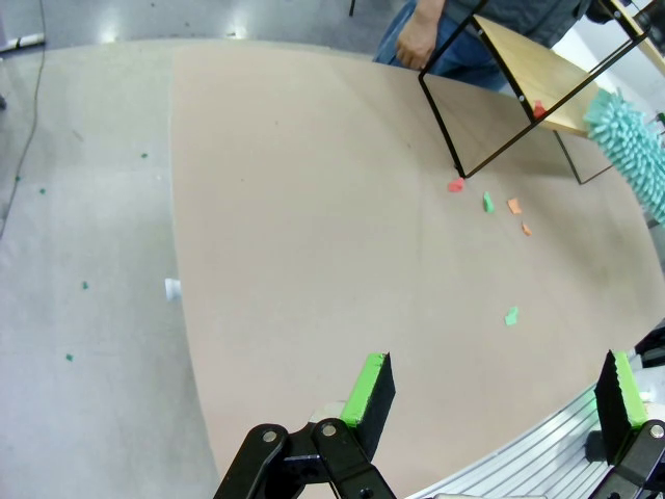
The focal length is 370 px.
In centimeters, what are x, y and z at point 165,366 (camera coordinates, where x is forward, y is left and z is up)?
(96.4, 49.5, -27.6)

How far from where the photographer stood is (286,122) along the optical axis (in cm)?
48.9

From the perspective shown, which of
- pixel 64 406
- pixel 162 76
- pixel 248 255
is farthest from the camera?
pixel 162 76

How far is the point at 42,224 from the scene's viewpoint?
0.880 meters

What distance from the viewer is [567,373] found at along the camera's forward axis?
554mm

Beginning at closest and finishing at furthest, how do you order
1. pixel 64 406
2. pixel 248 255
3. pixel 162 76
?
pixel 248 255, pixel 64 406, pixel 162 76

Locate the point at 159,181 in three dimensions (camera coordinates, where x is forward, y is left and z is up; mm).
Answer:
(1132, 603, 293)

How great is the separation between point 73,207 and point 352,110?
940mm

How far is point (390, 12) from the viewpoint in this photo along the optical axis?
78.70 inches

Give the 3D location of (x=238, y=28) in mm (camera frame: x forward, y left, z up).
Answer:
(1441, 468, 1106)

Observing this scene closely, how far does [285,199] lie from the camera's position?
1.484 ft

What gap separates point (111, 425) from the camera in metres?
0.827

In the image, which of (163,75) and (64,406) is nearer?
(64,406)

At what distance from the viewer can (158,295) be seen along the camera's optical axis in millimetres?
1018

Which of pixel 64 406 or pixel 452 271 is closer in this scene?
pixel 452 271

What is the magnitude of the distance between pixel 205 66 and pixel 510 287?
576 mm

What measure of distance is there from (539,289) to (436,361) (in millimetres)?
267

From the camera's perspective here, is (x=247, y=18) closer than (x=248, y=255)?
No

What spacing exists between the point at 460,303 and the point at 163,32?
1.616 m

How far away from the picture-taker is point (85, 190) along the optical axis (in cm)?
98.6

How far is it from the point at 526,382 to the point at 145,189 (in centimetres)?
117.7

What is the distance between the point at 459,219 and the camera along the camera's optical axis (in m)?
0.566

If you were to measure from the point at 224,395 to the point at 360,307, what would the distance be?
0.626 feet
